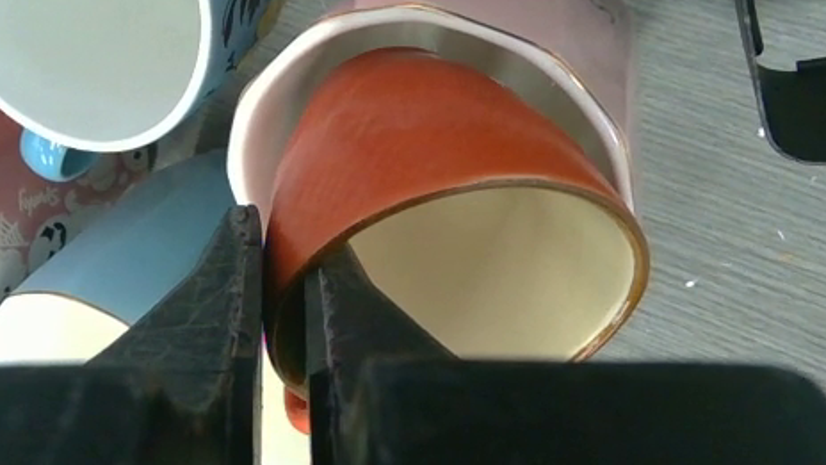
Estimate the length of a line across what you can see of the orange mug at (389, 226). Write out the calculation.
Physical size ≈ 5.2 cm
Endpoints: (265, 260), (598, 172)
Size in the image = √((598 - 265)² + (260 - 172)²) = 344 px
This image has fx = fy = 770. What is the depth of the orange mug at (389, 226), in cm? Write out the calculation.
Distance from the camera = focal length · physical size / size in the image = 770 · 5.2 / 344 = 11.6 cm
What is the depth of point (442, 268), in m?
0.157
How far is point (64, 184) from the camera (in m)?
0.271
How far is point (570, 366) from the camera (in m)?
0.034
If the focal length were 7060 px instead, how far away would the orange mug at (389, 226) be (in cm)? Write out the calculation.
Distance from the camera = focal length · physical size / size in the image = 7060 · 5.2 / 344 = 106.7 cm
